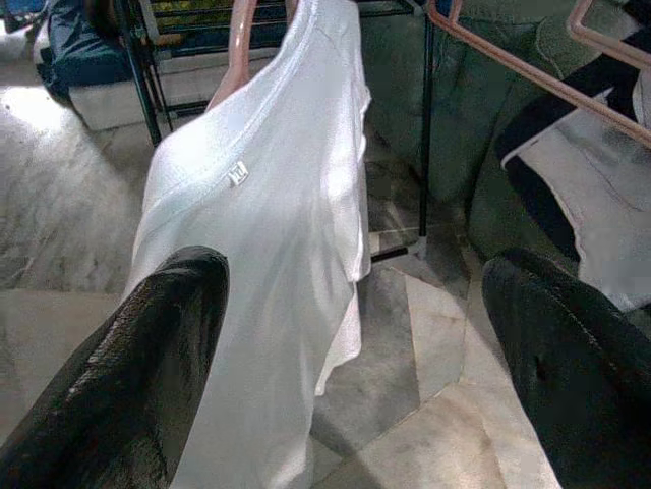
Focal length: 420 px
how much further is the spot at x=602, y=223 than the spot at x=146, y=369 from the cam
(A) 75 cm (B) 37 cm
Answer: (B)
distance from camera to the spot at x=9, y=334?
(A) 45 cm (B) 13 cm (C) 24 cm (D) 85 cm
Answer: (D)
The spot at x=54, y=97 further away than the spot at x=43, y=195?
(A) No (B) Yes
Answer: (B)
how far is it the spot at x=54, y=97 to the spot at x=9, y=334
(A) 86 cm (B) 44 cm
Answer: (A)
Estimate, in the real 3D scene, the distance from the spot at x=19, y=217 to the spot at x=447, y=319.
(A) 108 cm (B) 233 cm
Answer: (A)
The spot at x=447, y=319 is how far from the camera?
(A) 46 cm (B) 93 cm
Answer: (B)
